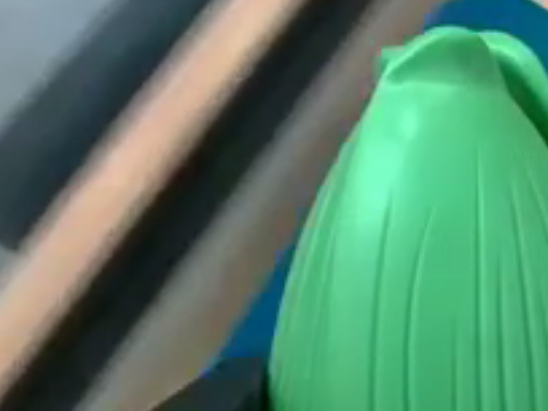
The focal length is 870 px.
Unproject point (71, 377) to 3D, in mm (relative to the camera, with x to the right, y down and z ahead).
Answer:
(-62, 53, 277)

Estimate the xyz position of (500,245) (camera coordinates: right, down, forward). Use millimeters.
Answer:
(23, 4, 86)

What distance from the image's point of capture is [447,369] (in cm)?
8.3

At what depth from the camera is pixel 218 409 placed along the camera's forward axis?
0.09 metres

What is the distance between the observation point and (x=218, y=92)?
0.971 feet

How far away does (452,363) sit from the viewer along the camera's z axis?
8.3cm

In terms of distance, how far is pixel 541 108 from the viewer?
9.8 centimetres

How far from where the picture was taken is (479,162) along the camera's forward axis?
0.295ft

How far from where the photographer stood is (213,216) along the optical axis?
289 mm

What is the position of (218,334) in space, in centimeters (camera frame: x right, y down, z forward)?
(-1.7, 4.3, 29.0)

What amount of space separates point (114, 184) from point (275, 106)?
0.199 feet

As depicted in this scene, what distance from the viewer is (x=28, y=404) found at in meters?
0.28

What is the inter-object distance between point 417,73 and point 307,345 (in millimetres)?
33

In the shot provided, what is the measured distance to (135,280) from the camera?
0.28m
